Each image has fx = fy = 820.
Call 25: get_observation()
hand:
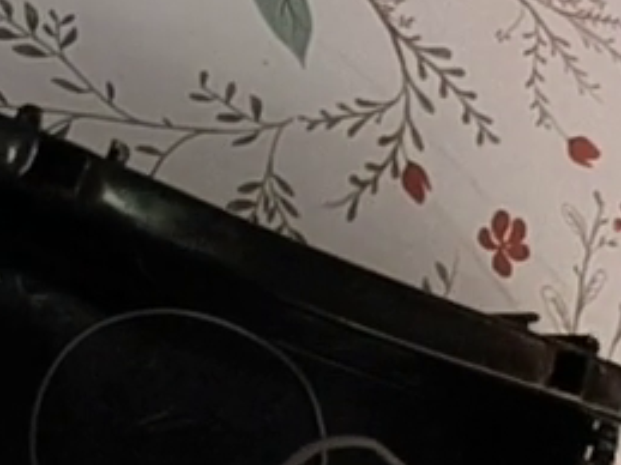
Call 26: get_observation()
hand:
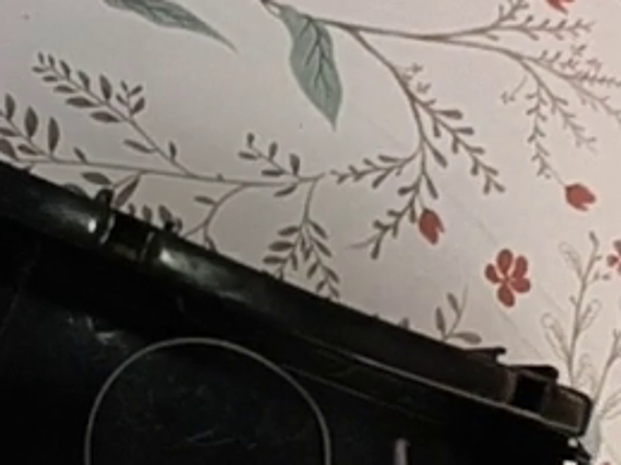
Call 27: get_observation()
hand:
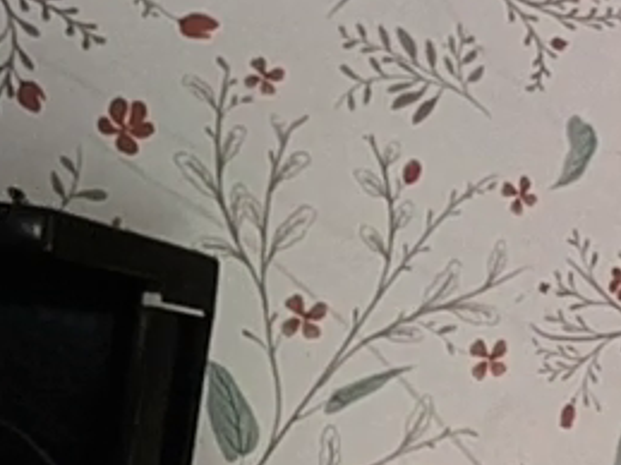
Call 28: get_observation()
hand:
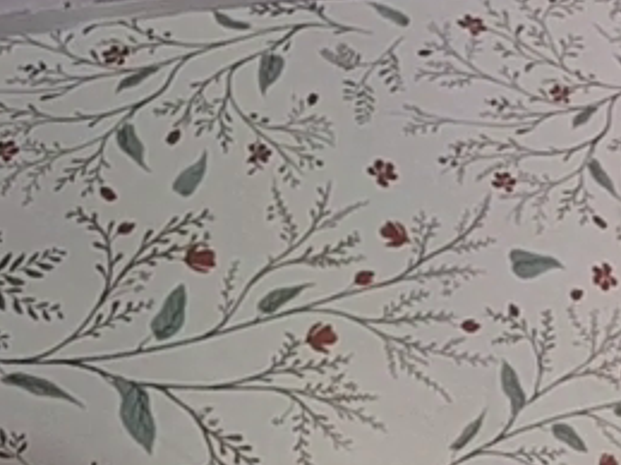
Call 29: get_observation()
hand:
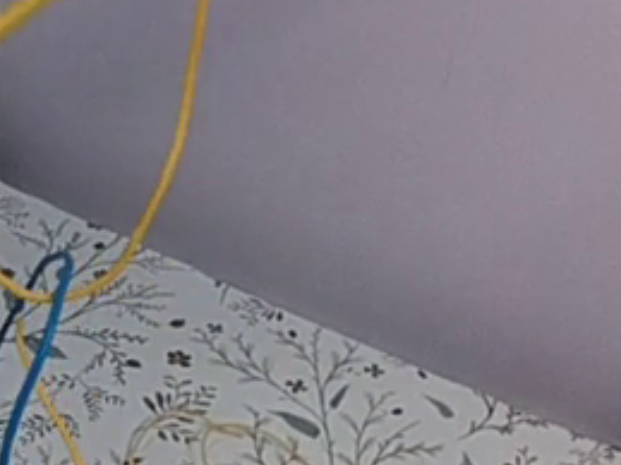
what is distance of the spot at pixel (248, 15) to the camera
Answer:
60.0 centimeters
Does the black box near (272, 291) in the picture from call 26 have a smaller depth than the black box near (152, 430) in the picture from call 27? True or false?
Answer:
true
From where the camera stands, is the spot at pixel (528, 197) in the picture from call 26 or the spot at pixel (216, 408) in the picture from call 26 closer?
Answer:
the spot at pixel (216, 408) in the picture from call 26
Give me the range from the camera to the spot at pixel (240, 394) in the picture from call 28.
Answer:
38.6 centimeters
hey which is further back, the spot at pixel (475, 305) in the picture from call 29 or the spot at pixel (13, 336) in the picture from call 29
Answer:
the spot at pixel (475, 305) in the picture from call 29
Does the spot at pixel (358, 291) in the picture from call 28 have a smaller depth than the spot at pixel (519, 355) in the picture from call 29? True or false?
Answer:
true
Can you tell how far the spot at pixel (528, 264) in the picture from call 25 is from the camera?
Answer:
22.3 centimeters
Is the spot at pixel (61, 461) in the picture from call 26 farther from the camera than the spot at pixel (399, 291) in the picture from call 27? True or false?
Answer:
false
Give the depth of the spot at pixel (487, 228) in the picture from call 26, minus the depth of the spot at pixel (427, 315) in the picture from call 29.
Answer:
-38.2 centimeters
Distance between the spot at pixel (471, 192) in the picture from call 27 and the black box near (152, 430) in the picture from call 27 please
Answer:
12.9 centimeters
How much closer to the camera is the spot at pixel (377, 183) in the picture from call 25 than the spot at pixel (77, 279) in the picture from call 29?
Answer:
37.0 centimeters
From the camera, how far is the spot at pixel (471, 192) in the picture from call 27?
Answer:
26.3 centimeters
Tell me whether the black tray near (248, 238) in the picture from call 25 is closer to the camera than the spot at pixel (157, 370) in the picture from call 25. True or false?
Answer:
true
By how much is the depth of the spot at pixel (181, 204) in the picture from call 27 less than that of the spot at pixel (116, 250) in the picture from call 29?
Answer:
38.5 centimeters
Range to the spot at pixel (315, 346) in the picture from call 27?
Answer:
24.7 centimeters
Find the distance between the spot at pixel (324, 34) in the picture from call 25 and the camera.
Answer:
21.0 centimeters
